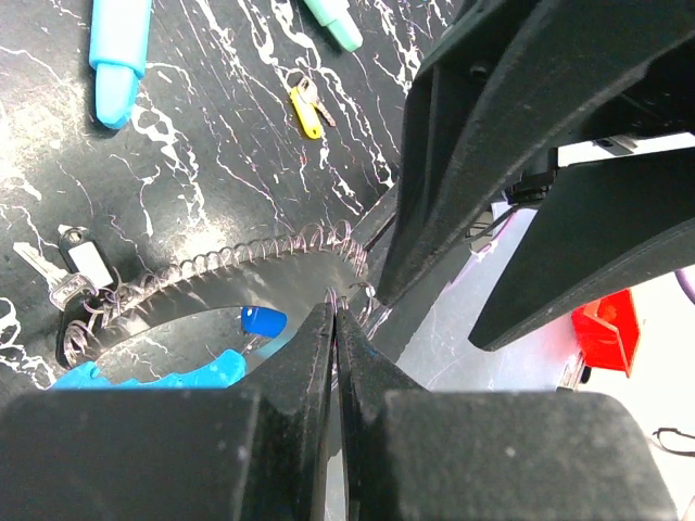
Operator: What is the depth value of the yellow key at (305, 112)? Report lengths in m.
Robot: Roughly 0.388 m
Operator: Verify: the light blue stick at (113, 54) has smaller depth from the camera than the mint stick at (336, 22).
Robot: Yep
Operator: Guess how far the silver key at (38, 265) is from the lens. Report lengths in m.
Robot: Roughly 0.255 m
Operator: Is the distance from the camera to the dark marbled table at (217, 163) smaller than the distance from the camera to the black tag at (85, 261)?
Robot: Nope
